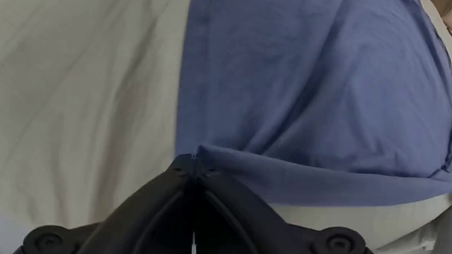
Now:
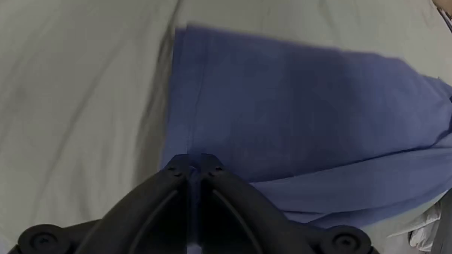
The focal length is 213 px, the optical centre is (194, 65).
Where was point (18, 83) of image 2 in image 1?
[21, 47]
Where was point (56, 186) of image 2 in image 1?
[39, 144]
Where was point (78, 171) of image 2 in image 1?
[62, 131]
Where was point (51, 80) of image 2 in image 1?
[52, 46]
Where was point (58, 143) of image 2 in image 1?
[48, 103]
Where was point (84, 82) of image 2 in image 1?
[83, 50]
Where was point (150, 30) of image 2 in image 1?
[152, 10]
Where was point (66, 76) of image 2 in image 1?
[67, 43]
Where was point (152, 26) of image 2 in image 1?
[155, 7]
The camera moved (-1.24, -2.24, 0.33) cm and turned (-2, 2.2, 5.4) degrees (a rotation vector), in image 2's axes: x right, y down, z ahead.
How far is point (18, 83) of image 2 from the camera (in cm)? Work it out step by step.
Same point in image 1: (21, 47)
Lens distortion: too large to triangulate
Depth by eye ≈ 14.3 cm
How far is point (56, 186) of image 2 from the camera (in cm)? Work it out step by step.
Same point in image 1: (39, 144)
Lens distortion: too large to triangulate
Depth by eye ≈ 11.2 cm
